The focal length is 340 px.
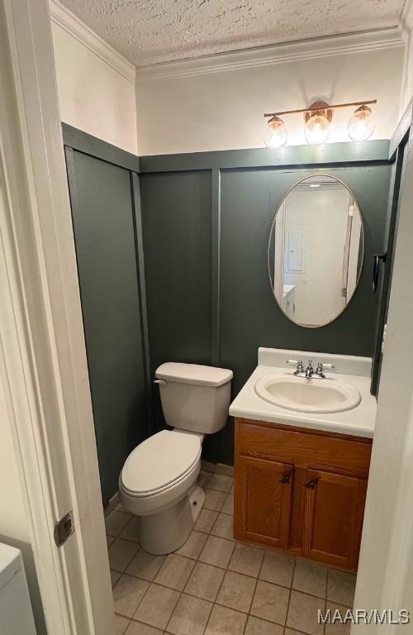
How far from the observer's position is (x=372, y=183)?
1621 millimetres

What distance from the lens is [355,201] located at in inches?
65.2

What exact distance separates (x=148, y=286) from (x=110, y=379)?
618 mm

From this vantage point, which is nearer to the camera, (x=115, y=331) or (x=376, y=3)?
(x=376, y=3)

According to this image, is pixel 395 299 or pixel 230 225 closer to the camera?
pixel 395 299

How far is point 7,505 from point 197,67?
199cm

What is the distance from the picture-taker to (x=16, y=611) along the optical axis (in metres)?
0.67

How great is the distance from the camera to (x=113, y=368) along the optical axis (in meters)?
1.85

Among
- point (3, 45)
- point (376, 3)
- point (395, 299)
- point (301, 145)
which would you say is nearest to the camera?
point (3, 45)

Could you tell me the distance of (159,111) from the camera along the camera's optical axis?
186 centimetres

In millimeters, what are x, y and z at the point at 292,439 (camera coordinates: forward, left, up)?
(1478, -376, -531)

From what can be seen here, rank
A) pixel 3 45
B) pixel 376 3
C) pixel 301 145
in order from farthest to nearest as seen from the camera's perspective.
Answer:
pixel 301 145
pixel 376 3
pixel 3 45

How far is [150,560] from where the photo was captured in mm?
1662

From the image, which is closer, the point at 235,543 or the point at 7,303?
the point at 7,303

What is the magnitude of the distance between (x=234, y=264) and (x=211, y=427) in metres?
0.96

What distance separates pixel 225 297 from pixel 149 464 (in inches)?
38.4

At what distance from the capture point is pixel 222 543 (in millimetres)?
1739

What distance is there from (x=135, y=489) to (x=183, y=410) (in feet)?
1.89

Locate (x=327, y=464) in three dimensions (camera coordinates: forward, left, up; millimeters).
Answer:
(1453, -519, -629)

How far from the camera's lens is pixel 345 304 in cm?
176

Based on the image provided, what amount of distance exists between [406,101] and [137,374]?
1.88 m

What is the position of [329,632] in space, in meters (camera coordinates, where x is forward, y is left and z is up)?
(1.34, -0.48, -1.24)

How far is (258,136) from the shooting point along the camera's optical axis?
68.4 inches
